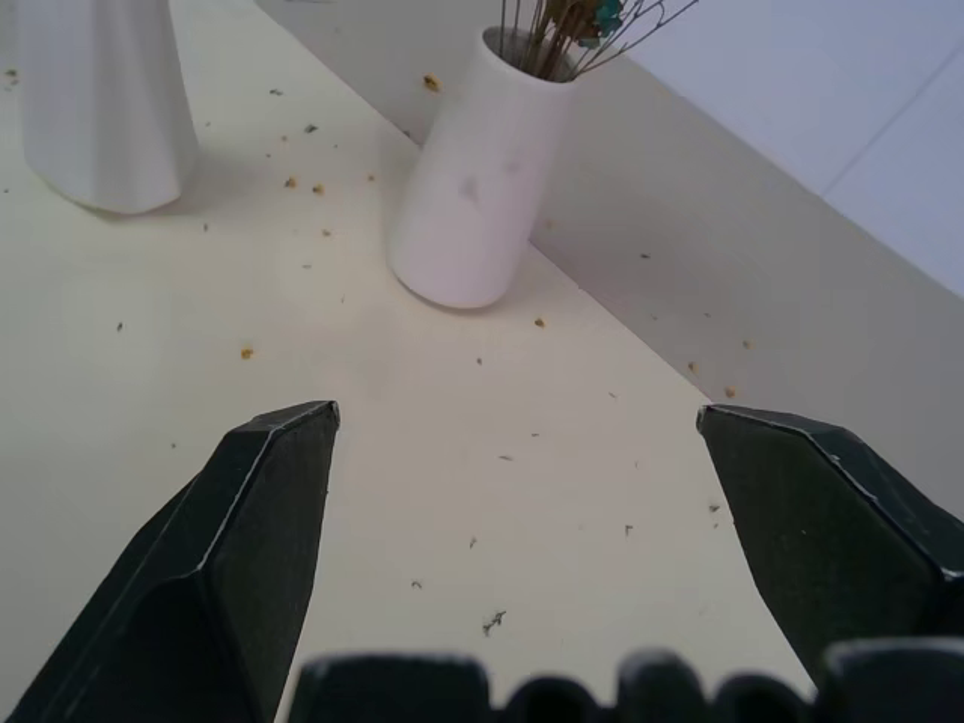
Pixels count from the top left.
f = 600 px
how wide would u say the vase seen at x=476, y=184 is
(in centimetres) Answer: about 6.6 cm
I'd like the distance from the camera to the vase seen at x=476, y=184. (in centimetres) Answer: about 29.7 cm
